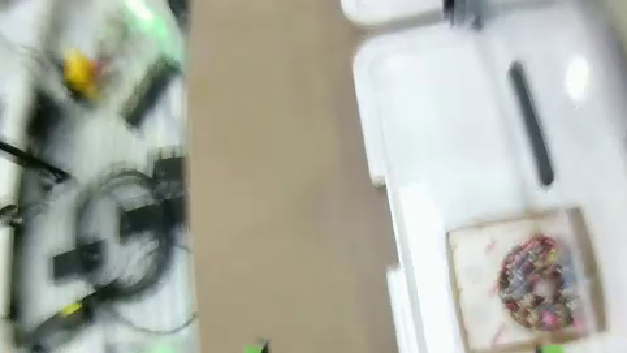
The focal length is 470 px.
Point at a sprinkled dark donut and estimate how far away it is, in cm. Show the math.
Location: (536, 282)
Edges: (532, 238), (541, 330)
Apparent span = √((541 − 532)² + (330 − 238)²) = 92 px
Actual span ≈ 9.0 cm
Depth = focal length × actual span / apparent span = 470 × 9.0 / 92 = 46.0 cm
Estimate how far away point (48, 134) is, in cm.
80.5
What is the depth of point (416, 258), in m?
0.493
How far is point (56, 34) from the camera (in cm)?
90.4
